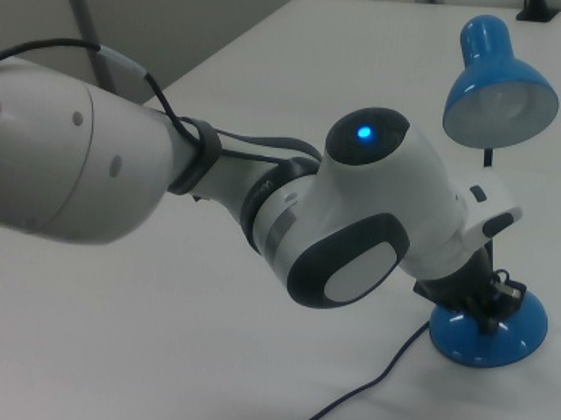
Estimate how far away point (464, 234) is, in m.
0.821
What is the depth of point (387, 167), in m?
0.726
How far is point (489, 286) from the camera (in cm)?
90.2
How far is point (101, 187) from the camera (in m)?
0.578
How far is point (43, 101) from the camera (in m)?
0.555
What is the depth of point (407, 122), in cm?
75.0
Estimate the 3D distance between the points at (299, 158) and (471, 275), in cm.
20.3
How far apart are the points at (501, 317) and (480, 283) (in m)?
0.078
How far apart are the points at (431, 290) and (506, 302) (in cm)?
8.7
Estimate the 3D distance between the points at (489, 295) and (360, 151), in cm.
26.0
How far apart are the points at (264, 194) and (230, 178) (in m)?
0.034
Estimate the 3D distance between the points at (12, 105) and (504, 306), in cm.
53.7
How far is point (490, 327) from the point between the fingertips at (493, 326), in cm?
2.4
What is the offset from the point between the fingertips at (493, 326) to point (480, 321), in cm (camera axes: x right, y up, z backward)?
-1.7, 0.9, 2.6
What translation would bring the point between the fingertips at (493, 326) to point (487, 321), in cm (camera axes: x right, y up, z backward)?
-0.9, 0.9, 3.1
